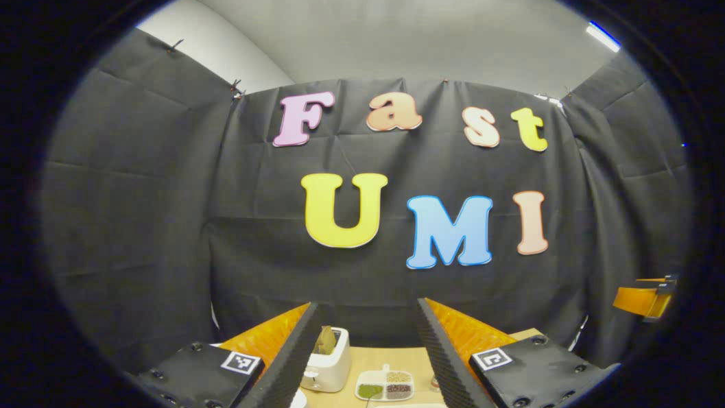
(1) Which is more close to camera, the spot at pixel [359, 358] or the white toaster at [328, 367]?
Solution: the white toaster at [328, 367]
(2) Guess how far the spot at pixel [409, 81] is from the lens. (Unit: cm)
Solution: approx. 95.7cm
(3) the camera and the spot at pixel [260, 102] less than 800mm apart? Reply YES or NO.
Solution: NO
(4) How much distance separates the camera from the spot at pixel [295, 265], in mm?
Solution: approx. 855mm
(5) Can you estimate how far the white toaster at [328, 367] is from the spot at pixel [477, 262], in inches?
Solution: approx. 27.7in
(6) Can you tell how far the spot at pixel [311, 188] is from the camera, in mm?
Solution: approx. 909mm
